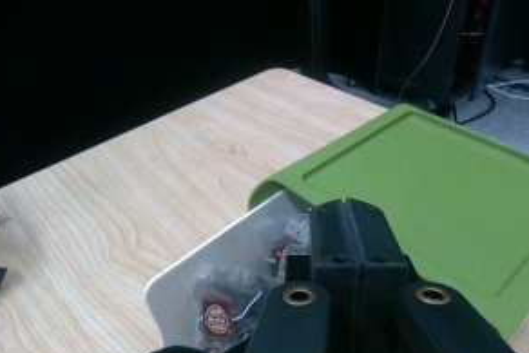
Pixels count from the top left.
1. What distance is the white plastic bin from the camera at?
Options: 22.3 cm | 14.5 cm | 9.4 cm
22.3 cm
